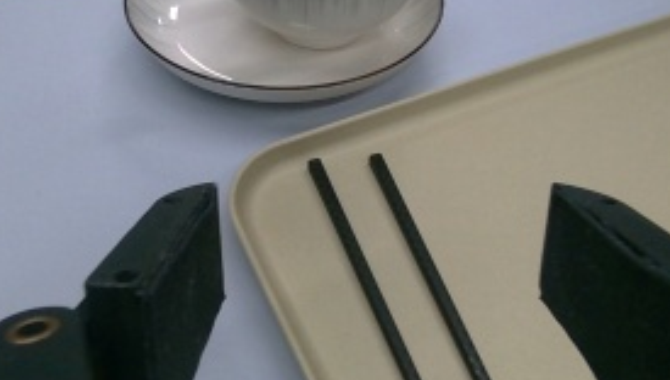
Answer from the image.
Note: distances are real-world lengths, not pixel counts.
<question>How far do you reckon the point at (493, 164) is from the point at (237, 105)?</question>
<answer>13.6 centimetres</answer>
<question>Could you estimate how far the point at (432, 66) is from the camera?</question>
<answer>31.1 centimetres</answer>
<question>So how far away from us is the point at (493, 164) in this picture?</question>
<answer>26.3 centimetres</answer>
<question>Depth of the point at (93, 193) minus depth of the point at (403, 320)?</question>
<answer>3.5 centimetres</answer>
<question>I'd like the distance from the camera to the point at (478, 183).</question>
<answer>25.4 centimetres</answer>
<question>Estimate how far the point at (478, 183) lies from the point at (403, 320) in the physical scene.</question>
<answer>8.2 centimetres</answer>
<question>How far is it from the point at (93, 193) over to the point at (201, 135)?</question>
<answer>5.9 centimetres</answer>
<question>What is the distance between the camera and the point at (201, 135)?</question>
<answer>26.8 centimetres</answer>
